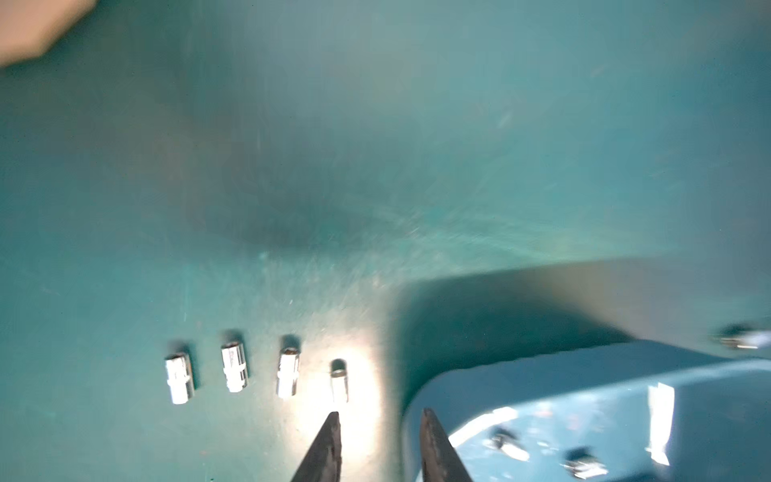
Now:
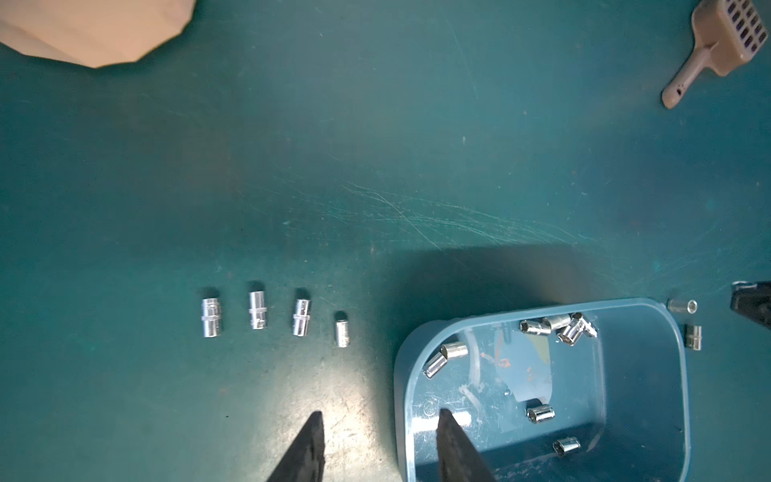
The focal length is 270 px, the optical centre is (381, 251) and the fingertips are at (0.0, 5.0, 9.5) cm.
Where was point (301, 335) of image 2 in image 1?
[289, 397]
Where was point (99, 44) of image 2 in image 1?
out of view
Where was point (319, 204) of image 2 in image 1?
[304, 228]
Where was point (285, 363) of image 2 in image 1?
[271, 431]
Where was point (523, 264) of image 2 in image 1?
[576, 289]
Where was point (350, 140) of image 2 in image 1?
[343, 138]
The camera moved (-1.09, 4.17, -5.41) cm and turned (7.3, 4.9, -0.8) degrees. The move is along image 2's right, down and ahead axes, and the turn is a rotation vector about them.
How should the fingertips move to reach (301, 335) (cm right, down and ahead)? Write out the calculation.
Same point in image 1: (289, 397)
Lens distortion: small
Corrected for the turn = (289, 397) rotated by (-7.3, -4.9, 0.8) degrees = (251, 450)
Disparity in y = 450 - 335 = 115 px
Pixels from centre = 450 - 251 = 199 px
Depth = (focal length · move down - pixels from centre · move ahead) / disparity = (270 · 4.17 - 199 · (-5.41)) / 115 = (1125.9 - (-1076.59)) / 115 = 2202.49 / 115 = 19.2 cm
Right of the camera ≈ -5.7 cm
Down from the camera ≈ 5.6 cm
From the fingertips = (right, down, depth) - fingertips = (-5.7, 5.6, 19.2) - (0.0, 5.0, 9.5) = (-5.7, 0.6, 9.7) cm
Would closing now pinch that exact spot? no
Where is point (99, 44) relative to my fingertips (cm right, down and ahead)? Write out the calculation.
Same point in image 1: out of view, so can't triangulate
Depth by eye ≈ 15.9 cm
Right of the camera ≈ -16.6 cm
Down from the camera ≈ -11.5 cm
From the fingertips = (right, down, depth) - fingertips = (-16.6, -11.5, 15.9) - (0.0, 5.0, 9.5) = (-16.6, -16.5, 6.4) cm
Would closing now pinch that exact spot? no
